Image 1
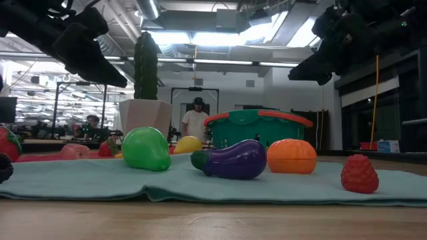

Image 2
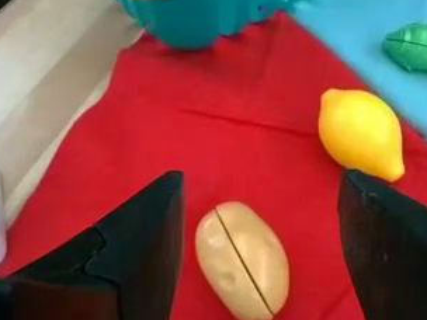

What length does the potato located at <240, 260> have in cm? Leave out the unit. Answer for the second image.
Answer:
5.2
